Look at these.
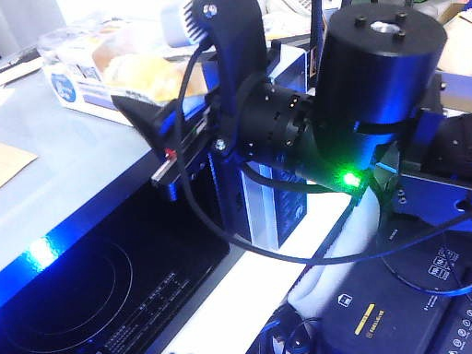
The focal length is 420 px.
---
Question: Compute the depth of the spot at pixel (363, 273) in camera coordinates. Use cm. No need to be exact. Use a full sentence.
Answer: From where the picture was taken, the spot at pixel (363, 273) is about 81 cm away.

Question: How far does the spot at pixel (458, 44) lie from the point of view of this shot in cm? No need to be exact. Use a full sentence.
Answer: The spot at pixel (458, 44) sits 73 cm from the camera.

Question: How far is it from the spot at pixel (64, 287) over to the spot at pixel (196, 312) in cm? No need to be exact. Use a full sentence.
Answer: distance from the spot at pixel (64, 287) to the spot at pixel (196, 312) is roughly 17 cm

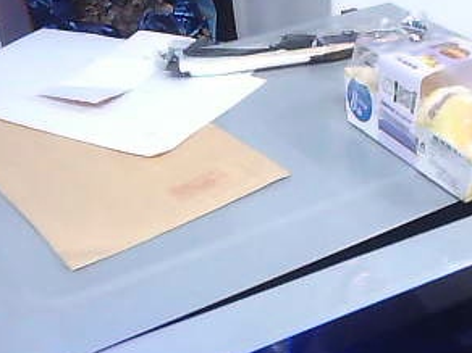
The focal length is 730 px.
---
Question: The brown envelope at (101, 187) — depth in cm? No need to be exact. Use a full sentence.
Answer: The brown envelope at (101, 187) has a depth from the camera of 45 cm.

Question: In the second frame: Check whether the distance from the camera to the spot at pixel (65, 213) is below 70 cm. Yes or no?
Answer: yes

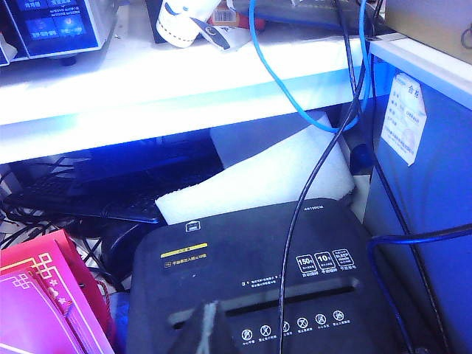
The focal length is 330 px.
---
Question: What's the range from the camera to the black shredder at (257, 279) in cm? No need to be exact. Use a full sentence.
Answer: Measured from the camera, the black shredder at (257, 279) is 44 cm away.

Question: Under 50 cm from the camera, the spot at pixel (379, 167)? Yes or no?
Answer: yes

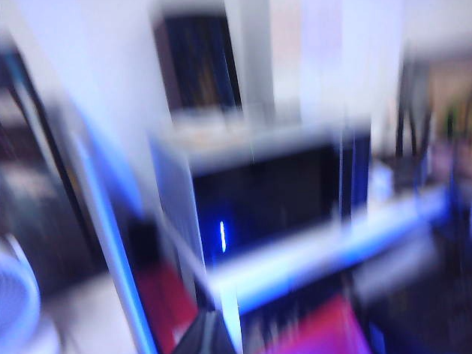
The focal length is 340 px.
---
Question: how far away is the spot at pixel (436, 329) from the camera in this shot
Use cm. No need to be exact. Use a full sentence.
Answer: The camera is separated from the spot at pixel (436, 329) by 80 cm.

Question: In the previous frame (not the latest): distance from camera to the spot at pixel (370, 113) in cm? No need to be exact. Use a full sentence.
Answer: Along the camera's viewing axis, the spot at pixel (370, 113) is 45 cm out.

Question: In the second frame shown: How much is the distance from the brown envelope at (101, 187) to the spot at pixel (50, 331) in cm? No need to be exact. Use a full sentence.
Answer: The distance separating the brown envelope at (101, 187) and the spot at pixel (50, 331) is roughly 12 cm.

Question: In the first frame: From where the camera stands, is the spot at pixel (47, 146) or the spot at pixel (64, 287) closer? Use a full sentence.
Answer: Of the spot at pixel (47, 146) and the spot at pixel (64, 287), the camera is closer to the spot at pixel (47, 146).

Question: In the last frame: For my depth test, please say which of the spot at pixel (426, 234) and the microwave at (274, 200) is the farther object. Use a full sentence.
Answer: Measured from the camera, the farther of the spot at pixel (426, 234) and the microwave at (274, 200) is the spot at pixel (426, 234).

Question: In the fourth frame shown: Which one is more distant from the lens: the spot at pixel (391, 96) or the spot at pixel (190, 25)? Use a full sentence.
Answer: When the spot at pixel (391, 96) and the spot at pixel (190, 25) are compared by camera distance, the farther is the spot at pixel (391, 96).

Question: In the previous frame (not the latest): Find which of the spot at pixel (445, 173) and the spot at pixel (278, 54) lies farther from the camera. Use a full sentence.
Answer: When the spot at pixel (445, 173) and the spot at pixel (278, 54) are compared by camera distance, the farther is the spot at pixel (278, 54).

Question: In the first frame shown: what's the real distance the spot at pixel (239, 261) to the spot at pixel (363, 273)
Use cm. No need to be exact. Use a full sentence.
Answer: The real-world distance between the spot at pixel (239, 261) and the spot at pixel (363, 273) is approximately 36 cm.

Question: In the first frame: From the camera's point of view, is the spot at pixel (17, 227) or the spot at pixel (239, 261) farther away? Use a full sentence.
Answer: Between the spot at pixel (239, 261) and the spot at pixel (17, 227), the more distant from the lens is the spot at pixel (239, 261).

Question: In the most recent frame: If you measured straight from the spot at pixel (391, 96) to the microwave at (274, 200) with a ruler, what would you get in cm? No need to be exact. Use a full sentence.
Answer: The actual distance between the spot at pixel (391, 96) and the microwave at (274, 200) is close to 93 cm.

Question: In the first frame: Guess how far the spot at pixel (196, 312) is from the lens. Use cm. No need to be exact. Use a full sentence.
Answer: In camera coordinates, the spot at pixel (196, 312) has a depth of 50 cm.

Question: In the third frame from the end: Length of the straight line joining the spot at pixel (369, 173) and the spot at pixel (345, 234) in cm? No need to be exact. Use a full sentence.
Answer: The direct distance between the spot at pixel (369, 173) and the spot at pixel (345, 234) works out to 6 cm.

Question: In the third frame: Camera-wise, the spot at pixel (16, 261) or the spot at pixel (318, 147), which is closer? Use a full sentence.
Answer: For the spot at pixel (16, 261) versus the spot at pixel (318, 147), closer to the camera is the spot at pixel (16, 261).

